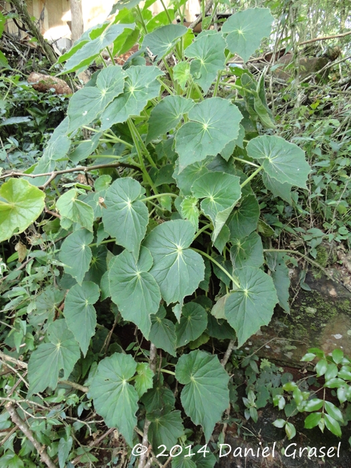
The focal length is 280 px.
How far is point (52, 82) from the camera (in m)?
2.01
